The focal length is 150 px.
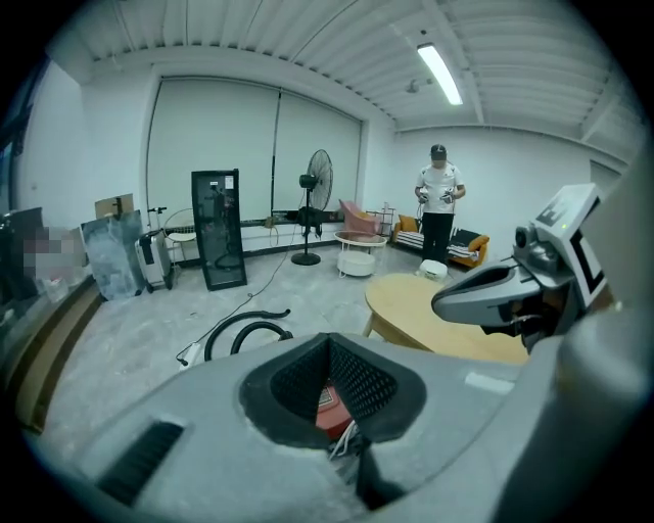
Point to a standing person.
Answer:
(438, 209)

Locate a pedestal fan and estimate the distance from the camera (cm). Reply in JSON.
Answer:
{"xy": [317, 194], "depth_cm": 192.6}

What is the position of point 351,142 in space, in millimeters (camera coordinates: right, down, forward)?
(491, -2293, 2651)

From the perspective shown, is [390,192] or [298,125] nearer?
[298,125]

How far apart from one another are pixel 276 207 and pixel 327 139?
1.556 metres

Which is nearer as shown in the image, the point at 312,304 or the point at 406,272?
the point at 312,304

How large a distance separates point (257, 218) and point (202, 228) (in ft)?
3.956

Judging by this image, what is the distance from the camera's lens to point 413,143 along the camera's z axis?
2.765 m

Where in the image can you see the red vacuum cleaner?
(330,411)

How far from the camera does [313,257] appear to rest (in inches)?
85.82

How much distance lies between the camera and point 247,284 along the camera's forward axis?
4.750 ft

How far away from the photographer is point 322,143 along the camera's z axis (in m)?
2.350

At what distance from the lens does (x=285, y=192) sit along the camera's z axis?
7.679 feet

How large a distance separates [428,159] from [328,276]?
329.2 centimetres

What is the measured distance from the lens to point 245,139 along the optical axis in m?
1.697

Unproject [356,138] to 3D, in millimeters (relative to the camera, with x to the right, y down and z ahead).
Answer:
(610, -2439, 2681)

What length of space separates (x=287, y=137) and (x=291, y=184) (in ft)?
2.495

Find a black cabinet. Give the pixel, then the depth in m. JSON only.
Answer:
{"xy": [219, 230], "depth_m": 1.161}

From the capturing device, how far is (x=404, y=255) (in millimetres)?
2715

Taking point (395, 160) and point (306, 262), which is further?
point (395, 160)

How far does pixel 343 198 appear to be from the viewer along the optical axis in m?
3.029

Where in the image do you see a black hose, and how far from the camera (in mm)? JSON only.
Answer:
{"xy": [245, 332], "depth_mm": 628}
